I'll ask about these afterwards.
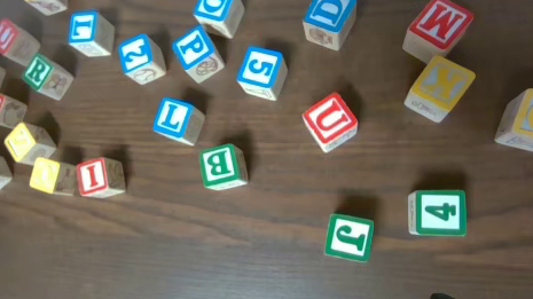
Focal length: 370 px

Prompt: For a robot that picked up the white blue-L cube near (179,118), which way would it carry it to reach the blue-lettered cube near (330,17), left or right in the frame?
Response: right

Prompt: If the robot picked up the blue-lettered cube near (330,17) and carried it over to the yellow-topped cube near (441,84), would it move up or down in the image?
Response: down

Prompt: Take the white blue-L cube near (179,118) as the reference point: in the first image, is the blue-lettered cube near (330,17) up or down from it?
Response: up

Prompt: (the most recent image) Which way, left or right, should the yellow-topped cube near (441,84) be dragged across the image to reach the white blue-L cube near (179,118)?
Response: left

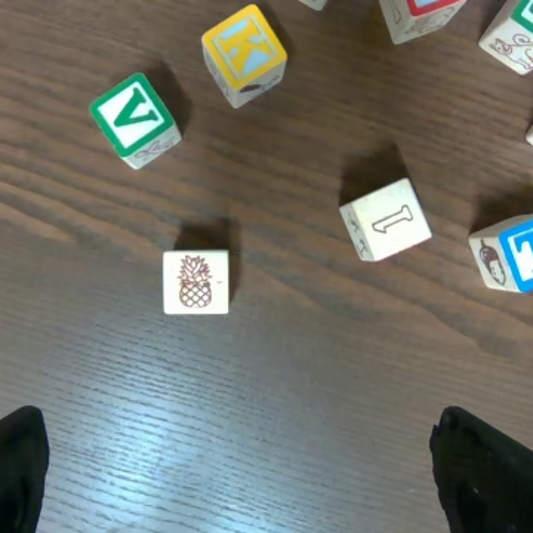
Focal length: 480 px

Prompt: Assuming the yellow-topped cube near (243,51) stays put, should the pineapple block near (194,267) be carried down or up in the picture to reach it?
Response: up

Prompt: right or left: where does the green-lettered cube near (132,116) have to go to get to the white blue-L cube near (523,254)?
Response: right

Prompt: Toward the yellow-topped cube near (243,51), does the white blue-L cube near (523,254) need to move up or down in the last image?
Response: up

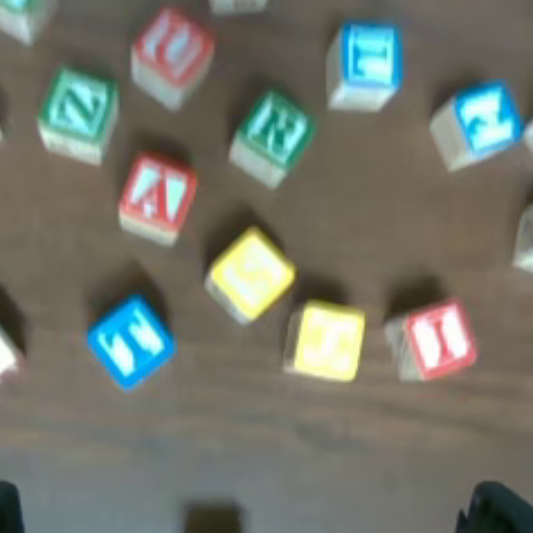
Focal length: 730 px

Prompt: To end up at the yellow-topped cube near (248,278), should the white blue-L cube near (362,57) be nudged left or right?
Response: left

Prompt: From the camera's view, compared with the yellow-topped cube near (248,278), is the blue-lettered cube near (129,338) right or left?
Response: left

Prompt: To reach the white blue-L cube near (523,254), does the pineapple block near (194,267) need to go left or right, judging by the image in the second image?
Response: right

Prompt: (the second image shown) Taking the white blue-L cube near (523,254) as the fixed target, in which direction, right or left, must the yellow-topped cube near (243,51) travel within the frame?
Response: right

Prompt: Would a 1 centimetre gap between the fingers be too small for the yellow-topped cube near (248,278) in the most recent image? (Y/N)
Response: Y.

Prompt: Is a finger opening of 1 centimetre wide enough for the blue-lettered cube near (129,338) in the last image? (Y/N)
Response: N.

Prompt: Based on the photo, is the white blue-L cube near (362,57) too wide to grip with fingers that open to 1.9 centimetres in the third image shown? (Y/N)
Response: Y.

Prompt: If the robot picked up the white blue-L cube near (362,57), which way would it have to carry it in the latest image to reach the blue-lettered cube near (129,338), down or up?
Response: down

